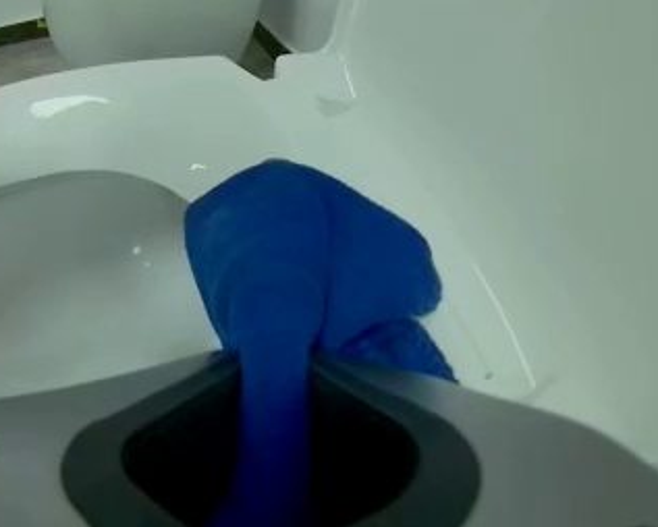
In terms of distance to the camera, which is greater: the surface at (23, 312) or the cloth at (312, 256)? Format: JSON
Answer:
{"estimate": "surface at (23, 312)"}
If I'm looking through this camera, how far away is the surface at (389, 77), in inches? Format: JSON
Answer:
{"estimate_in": 7.7}
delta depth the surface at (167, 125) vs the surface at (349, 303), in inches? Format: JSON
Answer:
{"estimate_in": 2.3}
